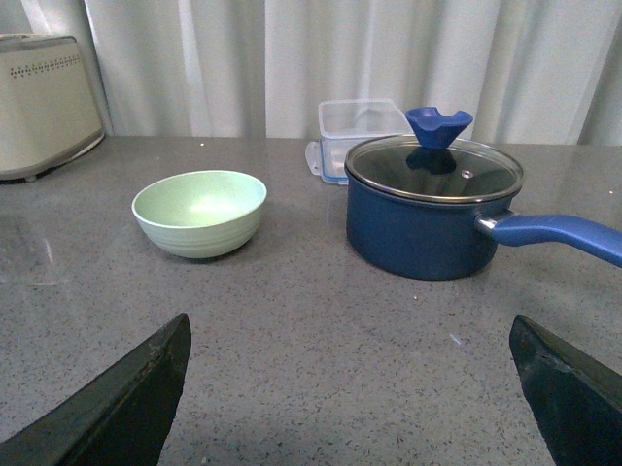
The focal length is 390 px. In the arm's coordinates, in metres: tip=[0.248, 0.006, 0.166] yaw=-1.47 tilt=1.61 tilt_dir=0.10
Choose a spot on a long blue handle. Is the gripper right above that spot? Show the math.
Long blue handle: at (595, 238)
Going straight down, the gripper lands: below the image
Error right in the image ≈ 0.175 m
Error up in the image ≈ 0.144 m
Image right, in the arm's axes = (cos(yaw), sin(yaw)) = (cos(-1.47), sin(-1.47)) = (0.101, -0.995)
Image up, in the arm's axes = (-sin(yaw), cos(yaw)) = (0.995, 0.101)
Move = error right * image right + error up * image up = 0.175 * (0.101, -0.995) + 0.144 * (0.995, 0.101) = (0.161, -0.160) m
New position = tip + move = (0.248, 0.006) + (0.161, -0.160) = (0.409, -0.154) m
Length of the move = sqrt(0.161^2 + (-0.160)^2) = 0.227 m
Lined up (within 0.02 m)? 0.227 >= 0.02, so no
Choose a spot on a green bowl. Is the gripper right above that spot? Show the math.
Green bowl: at (197, 214)
Going straight down, the gripper lands: below the image
Error right in the image ≈ -0.144 m
Error up in the image ≈ 0.331 m
Image right, in the arm's axes = (cos(yaw), sin(yaw)) = (cos(-1.47), sin(-1.47)) = (0.101, -0.995)
Image up, in the arm's axes = (-sin(yaw), cos(yaw)) = (0.995, 0.101)
Move = error right * image right + error up * image up = -0.144 * (0.101, -0.995) + 0.331 * (0.995, 0.101) = (0.315, 0.177) m
New position = tip + move = (0.248, 0.006) + (0.315, 0.177) = (0.563, 0.183) m
Length of the move = sqrt(0.315^2 + 0.177^2) = 0.361 m
Lined up (within 0.02 m)? 0.361 >= 0.02, so no
